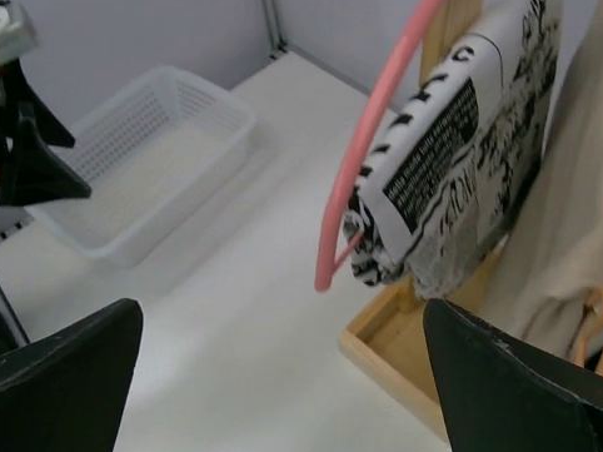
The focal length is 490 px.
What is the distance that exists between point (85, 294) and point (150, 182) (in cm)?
22.7

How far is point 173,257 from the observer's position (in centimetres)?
76.4

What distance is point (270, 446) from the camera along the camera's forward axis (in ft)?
1.907

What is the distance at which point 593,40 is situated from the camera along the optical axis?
35.4 cm

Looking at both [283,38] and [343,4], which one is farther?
[283,38]

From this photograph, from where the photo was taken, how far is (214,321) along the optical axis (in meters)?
0.689

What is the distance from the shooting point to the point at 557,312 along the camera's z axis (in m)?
0.275

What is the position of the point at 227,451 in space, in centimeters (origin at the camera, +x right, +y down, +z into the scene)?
(-9.0, 27.3, 58.3)

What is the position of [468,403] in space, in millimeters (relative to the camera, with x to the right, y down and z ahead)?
(39, 42, 114)

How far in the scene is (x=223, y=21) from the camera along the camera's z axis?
3.216ft

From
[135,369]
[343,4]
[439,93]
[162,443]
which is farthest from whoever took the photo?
[343,4]

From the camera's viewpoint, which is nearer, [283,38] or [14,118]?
[14,118]

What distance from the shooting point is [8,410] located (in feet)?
0.251

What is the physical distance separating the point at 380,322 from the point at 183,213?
35.6cm

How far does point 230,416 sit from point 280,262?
23.1 centimetres

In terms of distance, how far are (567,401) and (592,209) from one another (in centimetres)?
22.9

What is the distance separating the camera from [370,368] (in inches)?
22.94

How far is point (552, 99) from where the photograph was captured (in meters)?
0.639

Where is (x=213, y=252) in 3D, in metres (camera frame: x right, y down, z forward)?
(-0.137, 0.041, 0.760)

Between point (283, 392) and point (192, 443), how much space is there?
0.128m

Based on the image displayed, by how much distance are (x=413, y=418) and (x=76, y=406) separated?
0.547 meters

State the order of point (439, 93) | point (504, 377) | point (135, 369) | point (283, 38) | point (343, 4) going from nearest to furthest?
point (504, 377) < point (439, 93) < point (135, 369) < point (343, 4) < point (283, 38)
